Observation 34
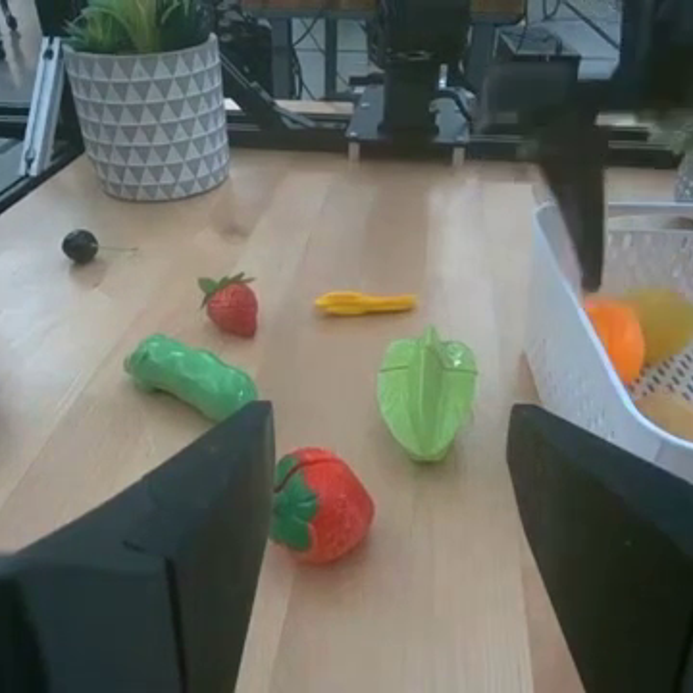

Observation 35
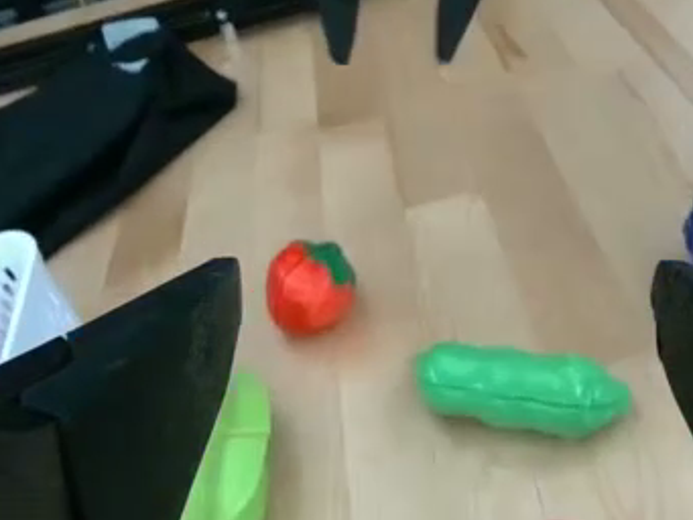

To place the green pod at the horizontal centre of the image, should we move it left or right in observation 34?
right
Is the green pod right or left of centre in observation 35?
right
